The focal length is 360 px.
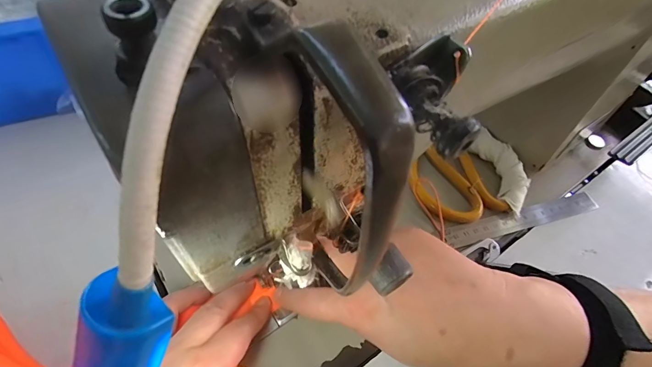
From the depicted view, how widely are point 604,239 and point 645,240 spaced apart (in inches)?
1.61

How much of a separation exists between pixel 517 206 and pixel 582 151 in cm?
13.5

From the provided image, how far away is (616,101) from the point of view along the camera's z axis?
36.2 centimetres

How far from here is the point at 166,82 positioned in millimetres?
65

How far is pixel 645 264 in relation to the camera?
31.0 centimetres

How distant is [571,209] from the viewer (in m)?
0.332

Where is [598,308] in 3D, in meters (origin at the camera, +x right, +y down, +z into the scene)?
(0.146, 0.067, 0.191)

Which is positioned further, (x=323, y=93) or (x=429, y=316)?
(x=429, y=316)

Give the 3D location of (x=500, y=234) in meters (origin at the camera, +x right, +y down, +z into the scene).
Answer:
(0.153, 0.045, 0.313)

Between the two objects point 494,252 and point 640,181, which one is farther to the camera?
point 640,181

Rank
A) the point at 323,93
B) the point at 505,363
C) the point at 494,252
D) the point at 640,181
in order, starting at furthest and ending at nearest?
the point at 640,181 > the point at 494,252 > the point at 505,363 > the point at 323,93

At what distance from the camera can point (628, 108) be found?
0.389 m

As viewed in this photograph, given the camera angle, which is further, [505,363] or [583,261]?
[583,261]

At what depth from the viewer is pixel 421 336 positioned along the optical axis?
0.190 meters

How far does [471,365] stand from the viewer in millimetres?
186

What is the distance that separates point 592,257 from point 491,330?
18.9 centimetres

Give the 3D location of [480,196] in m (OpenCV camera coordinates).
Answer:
(0.140, 0.011, 0.322)

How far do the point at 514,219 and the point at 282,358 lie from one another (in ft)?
0.752

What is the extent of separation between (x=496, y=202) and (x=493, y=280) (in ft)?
0.452

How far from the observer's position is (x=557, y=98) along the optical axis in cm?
33.2

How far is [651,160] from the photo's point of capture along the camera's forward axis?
0.374 m

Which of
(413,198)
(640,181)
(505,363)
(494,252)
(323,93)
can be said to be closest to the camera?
(323,93)

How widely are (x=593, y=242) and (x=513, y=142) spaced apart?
133mm
